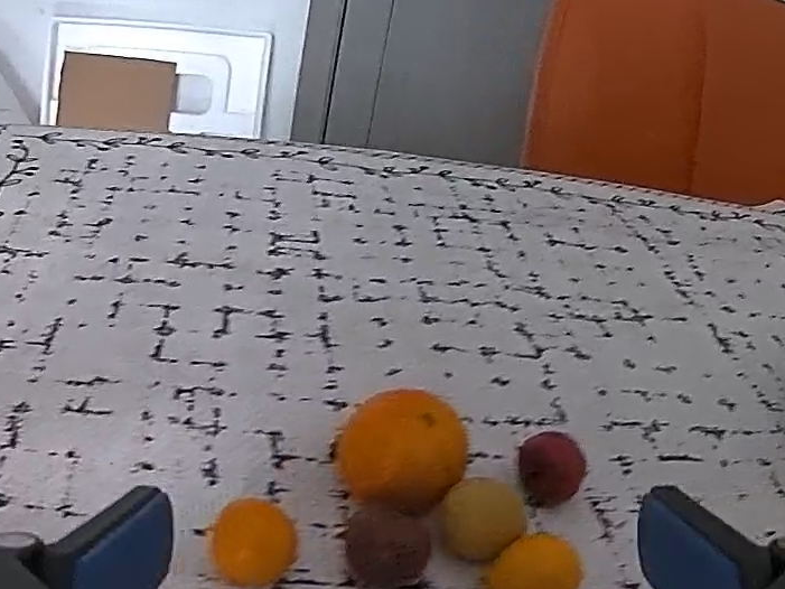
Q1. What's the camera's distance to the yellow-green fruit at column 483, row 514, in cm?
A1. 25 centimetres.

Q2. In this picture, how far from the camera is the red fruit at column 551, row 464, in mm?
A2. 276 millimetres.

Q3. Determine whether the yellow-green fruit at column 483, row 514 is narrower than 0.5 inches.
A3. No.

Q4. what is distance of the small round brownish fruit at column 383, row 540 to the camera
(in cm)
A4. 23 centimetres.

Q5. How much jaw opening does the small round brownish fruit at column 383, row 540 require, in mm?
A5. 25 millimetres.

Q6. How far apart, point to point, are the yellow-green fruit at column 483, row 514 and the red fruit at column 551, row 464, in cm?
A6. 4 centimetres.

